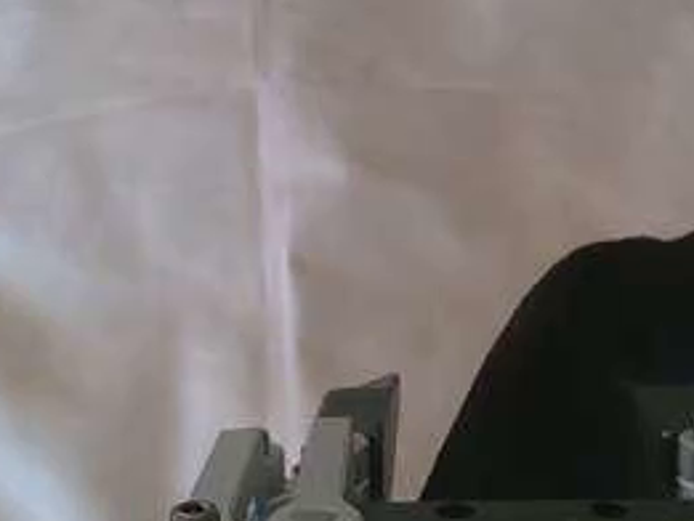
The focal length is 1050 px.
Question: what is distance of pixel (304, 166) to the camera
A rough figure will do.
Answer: 37cm

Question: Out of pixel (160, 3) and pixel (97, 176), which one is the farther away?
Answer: pixel (160, 3)

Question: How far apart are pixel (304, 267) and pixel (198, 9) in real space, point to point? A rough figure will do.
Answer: 20cm

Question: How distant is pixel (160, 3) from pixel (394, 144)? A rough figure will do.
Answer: 17cm

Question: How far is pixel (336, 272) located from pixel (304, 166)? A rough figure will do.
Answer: 6cm

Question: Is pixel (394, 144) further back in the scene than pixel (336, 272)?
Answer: yes

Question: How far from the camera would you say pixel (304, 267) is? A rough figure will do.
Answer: 33cm

